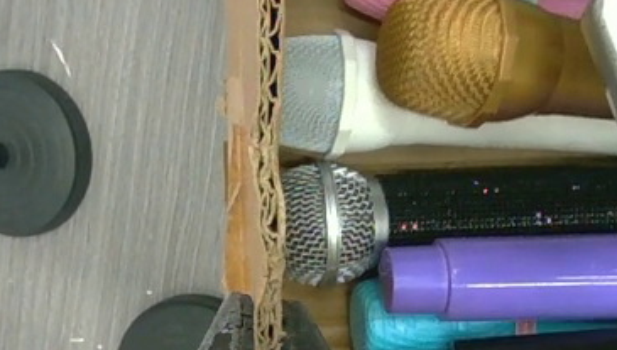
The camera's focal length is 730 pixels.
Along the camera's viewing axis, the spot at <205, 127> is 44.4cm out.
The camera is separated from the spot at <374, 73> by 27.1cm.
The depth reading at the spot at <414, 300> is 26.5cm.
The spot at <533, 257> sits 27.1cm from the camera.
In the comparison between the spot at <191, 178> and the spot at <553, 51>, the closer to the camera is the spot at <553, 51>.
